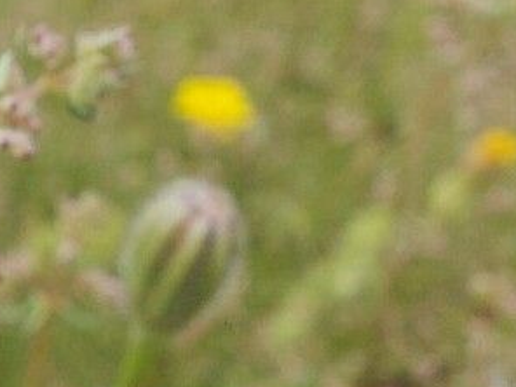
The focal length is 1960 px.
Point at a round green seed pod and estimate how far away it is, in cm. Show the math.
Pixel: (182, 253)
Edges: (150, 330), (211, 183)
Span in pixels = √((211 − 150)² + (330 − 183)²) = 159 px
Actual span ≈ 1.5 cm
Distance = focal length × actual span / span in pixels = 1960 × 1.5 / 159 = 18.5 cm
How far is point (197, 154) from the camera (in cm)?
28.9
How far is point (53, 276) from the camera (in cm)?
18.4
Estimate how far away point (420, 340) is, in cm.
23.6
